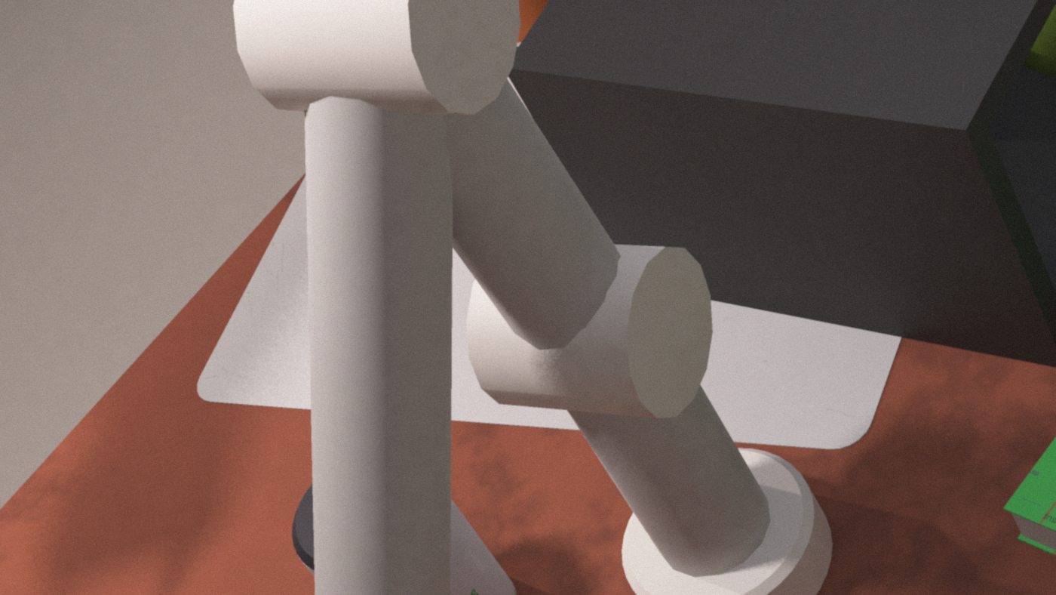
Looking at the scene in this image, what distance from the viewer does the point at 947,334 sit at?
1.253 meters

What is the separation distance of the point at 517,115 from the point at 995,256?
0.290 meters

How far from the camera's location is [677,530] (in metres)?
1.161

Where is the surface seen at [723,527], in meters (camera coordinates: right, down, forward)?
(0.089, 0.105, 1.164)

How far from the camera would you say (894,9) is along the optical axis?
1.174m

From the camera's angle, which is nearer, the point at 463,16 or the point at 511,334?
the point at 463,16

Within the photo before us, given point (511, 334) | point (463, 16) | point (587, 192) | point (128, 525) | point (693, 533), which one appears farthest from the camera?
point (128, 525)

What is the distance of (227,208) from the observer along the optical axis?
2815mm

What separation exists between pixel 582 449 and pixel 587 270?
0.947 feet

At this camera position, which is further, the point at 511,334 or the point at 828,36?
the point at 828,36

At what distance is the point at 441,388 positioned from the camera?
101.4cm

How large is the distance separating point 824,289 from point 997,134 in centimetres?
13.0

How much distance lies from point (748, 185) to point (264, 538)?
0.338 metres

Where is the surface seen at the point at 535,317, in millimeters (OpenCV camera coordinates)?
(3, 8, 1052)

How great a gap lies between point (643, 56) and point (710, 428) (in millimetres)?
197

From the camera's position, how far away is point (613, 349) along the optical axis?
3.453 ft

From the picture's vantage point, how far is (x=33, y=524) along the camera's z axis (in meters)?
1.453

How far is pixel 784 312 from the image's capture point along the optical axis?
131.7 cm

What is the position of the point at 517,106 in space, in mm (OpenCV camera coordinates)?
(-4, -74, 995)

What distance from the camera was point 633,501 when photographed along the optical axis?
1.156 m

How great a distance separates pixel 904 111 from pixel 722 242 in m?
0.185

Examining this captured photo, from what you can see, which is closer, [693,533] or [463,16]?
[463,16]

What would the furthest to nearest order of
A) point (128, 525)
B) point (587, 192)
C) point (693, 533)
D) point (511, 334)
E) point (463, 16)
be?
point (128, 525)
point (587, 192)
point (693, 533)
point (511, 334)
point (463, 16)
